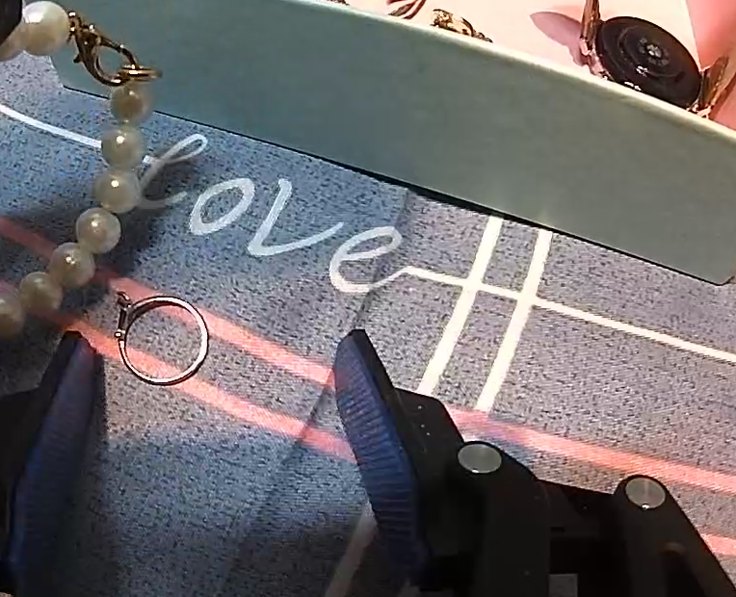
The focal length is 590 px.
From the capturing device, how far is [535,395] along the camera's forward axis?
0.13m

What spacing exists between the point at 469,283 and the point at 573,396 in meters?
0.04

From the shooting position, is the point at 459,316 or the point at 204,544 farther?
the point at 459,316

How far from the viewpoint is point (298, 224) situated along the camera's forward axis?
5.42 inches

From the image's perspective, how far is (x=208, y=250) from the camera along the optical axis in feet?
0.43

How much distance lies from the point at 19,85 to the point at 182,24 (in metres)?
0.07

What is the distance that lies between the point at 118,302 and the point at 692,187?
130 millimetres

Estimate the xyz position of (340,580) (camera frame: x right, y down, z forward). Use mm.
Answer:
(-2, 56, 109)

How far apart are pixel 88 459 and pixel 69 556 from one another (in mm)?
21

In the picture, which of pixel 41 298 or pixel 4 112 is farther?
pixel 4 112

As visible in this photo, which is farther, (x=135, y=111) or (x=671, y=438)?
(x=671, y=438)

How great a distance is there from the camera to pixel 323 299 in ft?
0.43

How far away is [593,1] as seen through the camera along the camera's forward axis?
0.515ft

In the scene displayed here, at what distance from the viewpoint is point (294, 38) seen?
0.362 ft

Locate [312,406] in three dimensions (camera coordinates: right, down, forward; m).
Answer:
(-0.011, 0.023, 0.123)

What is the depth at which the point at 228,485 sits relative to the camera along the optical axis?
11.4 cm

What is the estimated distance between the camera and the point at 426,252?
0.460 ft

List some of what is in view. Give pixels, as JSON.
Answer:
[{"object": "bedsheet", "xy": [725, 428]}, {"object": "thin ring", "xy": [166, 341]}]
